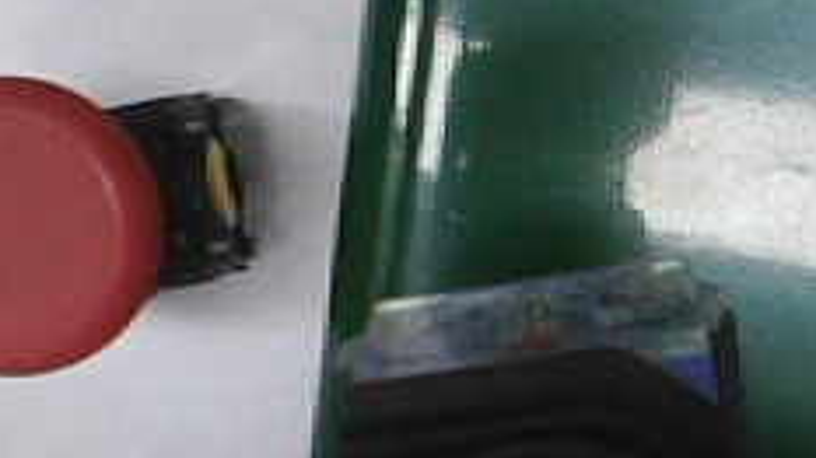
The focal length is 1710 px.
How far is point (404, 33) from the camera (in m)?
0.22
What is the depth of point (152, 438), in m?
0.30
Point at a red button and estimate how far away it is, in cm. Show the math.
Pixel: (8, 204)
Endpoints: (10, 78), (10, 372)
Apparent size = 372 - 78 = 294 px
Real size ≈ 3.7 cm
Depth = focal length · real size / apparent size = 1710 · 3.7 / 294 = 21.5 cm
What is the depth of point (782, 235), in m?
0.22
